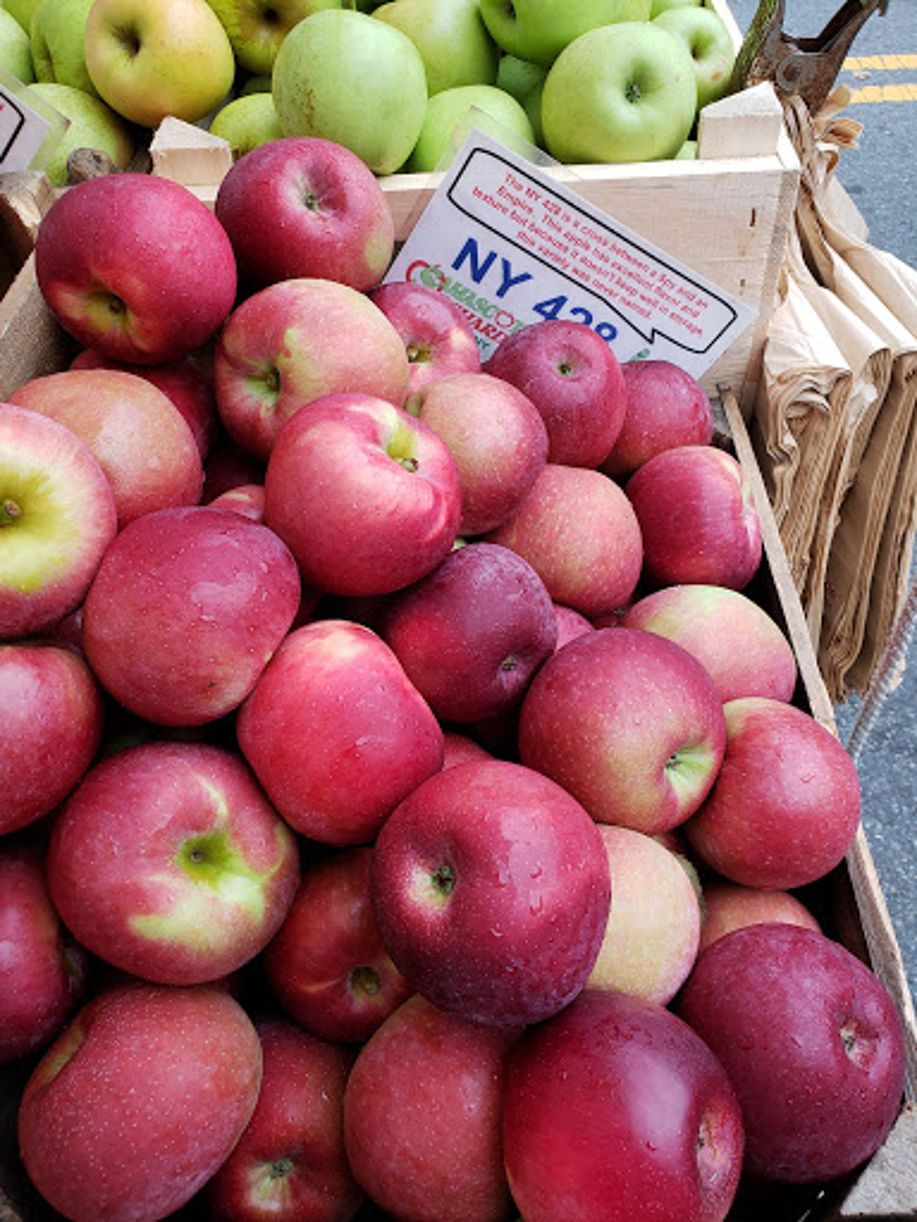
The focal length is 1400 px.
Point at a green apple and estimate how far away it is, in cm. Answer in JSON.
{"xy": [352, 87], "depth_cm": 64.2}
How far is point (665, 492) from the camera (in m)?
0.60
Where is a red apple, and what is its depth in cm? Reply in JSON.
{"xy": [493, 893], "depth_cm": 41.2}
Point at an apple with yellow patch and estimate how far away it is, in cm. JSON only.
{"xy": [173, 862], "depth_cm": 43.2}
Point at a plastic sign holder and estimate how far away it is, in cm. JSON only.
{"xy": [557, 263], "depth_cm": 63.5}
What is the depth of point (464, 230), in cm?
63.5
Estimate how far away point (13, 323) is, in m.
0.56
